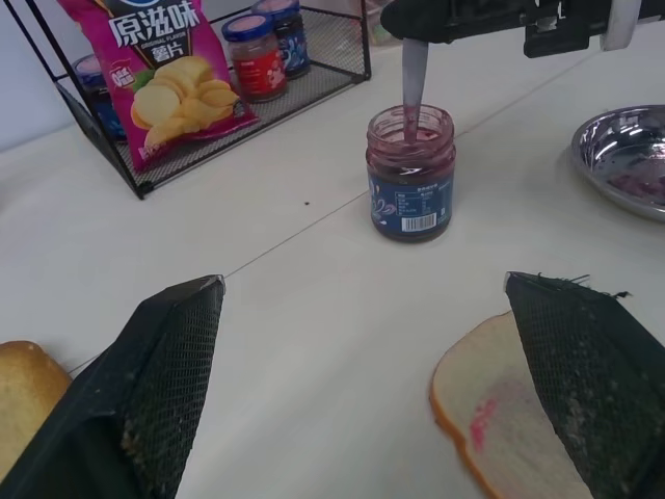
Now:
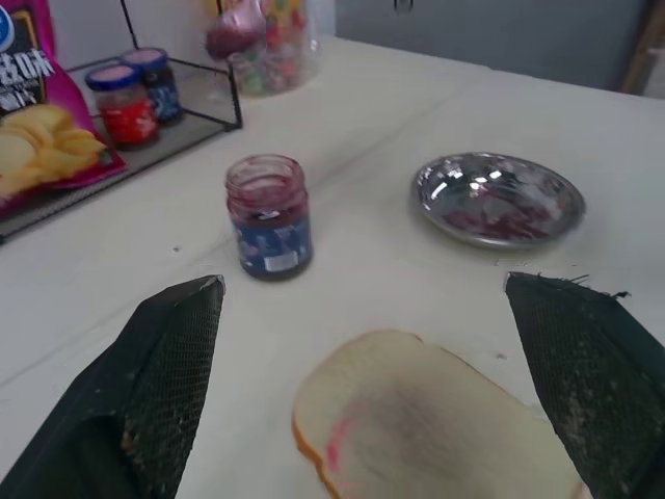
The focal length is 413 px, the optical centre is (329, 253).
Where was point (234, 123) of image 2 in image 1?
[362, 74]
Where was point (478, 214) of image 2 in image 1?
[656, 181]
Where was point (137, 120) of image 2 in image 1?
[268, 71]
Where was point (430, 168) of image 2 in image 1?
[599, 123]
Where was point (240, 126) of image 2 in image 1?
[368, 77]
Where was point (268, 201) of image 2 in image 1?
[411, 155]
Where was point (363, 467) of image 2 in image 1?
[512, 456]
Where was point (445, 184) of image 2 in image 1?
[614, 143]
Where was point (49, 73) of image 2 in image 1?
[195, 24]
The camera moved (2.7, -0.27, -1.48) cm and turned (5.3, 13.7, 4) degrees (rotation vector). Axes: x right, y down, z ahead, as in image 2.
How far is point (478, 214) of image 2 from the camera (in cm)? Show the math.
In image 1: (656, 181)
Lens distortion: too large to triangulate
Estimated depth ≈ 34.9 cm
